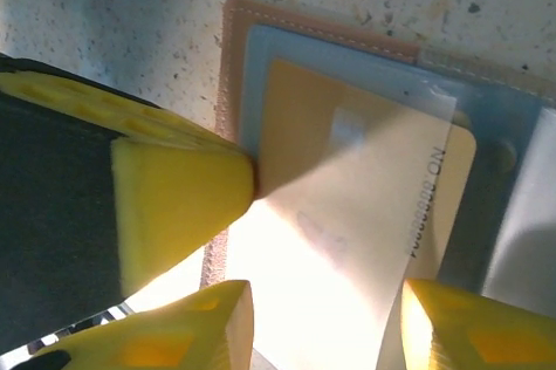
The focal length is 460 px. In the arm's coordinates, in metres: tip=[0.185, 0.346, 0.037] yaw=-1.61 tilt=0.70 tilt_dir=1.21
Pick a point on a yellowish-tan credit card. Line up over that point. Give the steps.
Yellowish-tan credit card: at (354, 164)
Going straight down, the gripper lands at: (367, 271)
Gap right in the image ≈ -0.004 m
Gap up in the image ≈ 0.025 m
Image right, in the arm's axes = (cos(yaw), sin(yaw)) = (cos(-1.61), sin(-1.61)) = (-0.039, -0.999)
Image up, in the arm's axes = (-sin(yaw), cos(yaw)) = (0.999, -0.039)
Move = gap right × image right + gap up × image up = -0.004 × (-0.039, -0.999) + 0.025 × (0.999, -0.039) = (0.025, 0.003) m
Target = tip + move = (0.185, 0.346) + (0.025, 0.003) = (0.210, 0.349) m
Distance to move = √(0.025² + 0.003²) = 0.025 m
Lined up already (within 0.02 m)? 0.025 ≥ 0.02, so no
